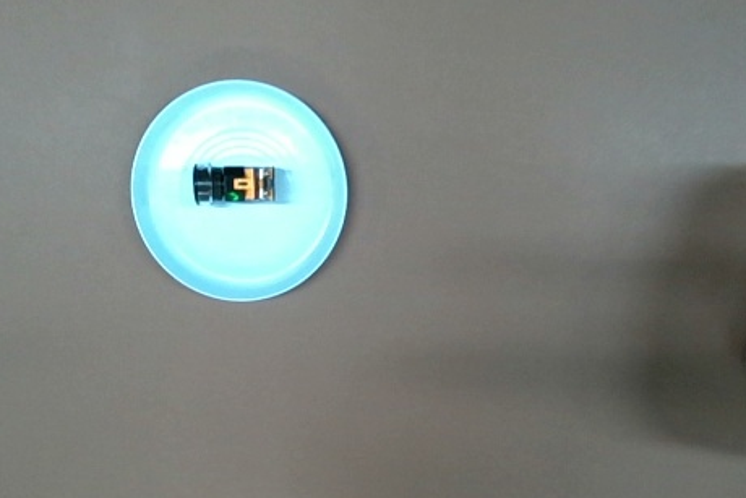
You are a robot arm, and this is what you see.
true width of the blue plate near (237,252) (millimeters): 183
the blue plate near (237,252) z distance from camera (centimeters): 55.7
